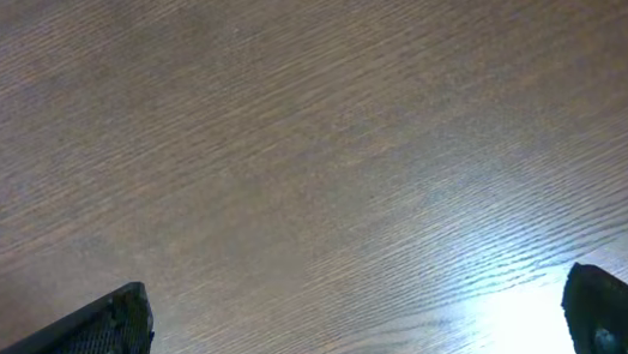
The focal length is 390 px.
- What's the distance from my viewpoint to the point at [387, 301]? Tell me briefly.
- From where the picture was taken, the point at [387, 301] is about 27.6 cm away.
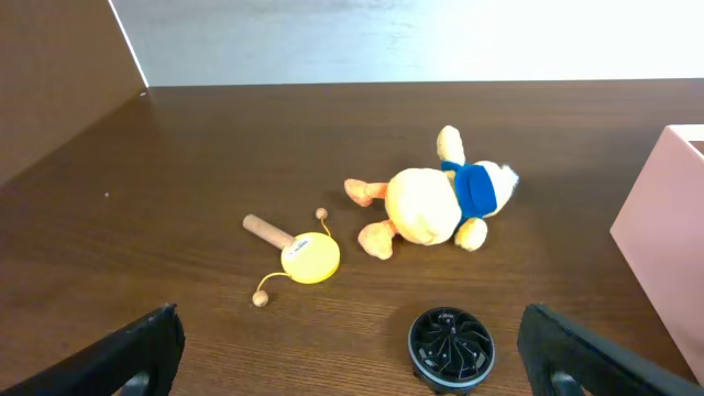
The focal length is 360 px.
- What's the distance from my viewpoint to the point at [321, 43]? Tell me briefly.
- From where the picture was taken, the point at [321, 43] is about 58.7 cm away.
